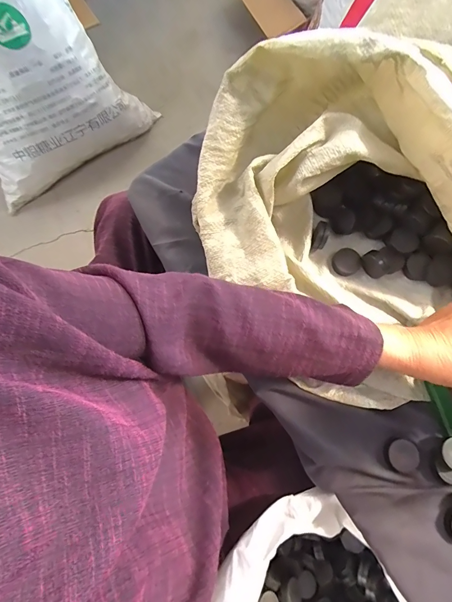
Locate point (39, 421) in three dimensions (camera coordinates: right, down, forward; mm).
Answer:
(-108, 70, 193)

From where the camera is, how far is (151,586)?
23.5 cm

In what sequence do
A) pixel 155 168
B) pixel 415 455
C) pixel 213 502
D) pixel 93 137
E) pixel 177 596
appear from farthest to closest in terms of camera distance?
pixel 93 137, pixel 155 168, pixel 415 455, pixel 213 502, pixel 177 596

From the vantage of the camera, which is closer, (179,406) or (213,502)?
(213,502)

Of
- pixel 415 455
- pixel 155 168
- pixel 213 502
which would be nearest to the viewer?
pixel 213 502

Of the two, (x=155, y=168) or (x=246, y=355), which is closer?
(x=246, y=355)

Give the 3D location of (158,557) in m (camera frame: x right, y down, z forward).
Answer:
(-0.050, 0.190, 0.247)

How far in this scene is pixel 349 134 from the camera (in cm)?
32.2

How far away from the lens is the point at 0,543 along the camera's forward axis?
15.7 centimetres

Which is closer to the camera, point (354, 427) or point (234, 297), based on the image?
point (234, 297)

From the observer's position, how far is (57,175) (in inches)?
39.51

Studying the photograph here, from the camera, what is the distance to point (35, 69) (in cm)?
84.2

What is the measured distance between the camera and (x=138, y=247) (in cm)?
52.1

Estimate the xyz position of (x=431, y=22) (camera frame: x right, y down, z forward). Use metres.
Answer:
(0.253, -0.342, 0.409)

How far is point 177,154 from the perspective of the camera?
44.9cm

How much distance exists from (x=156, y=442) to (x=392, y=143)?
15.55 inches

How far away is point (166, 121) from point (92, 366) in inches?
42.77

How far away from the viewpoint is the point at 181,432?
0.35 metres

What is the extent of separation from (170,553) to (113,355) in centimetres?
16.3

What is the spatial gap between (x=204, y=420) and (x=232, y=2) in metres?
1.32

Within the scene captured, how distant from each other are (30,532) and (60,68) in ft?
3.32

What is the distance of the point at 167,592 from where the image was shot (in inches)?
9.70

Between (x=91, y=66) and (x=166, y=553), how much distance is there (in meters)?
1.10
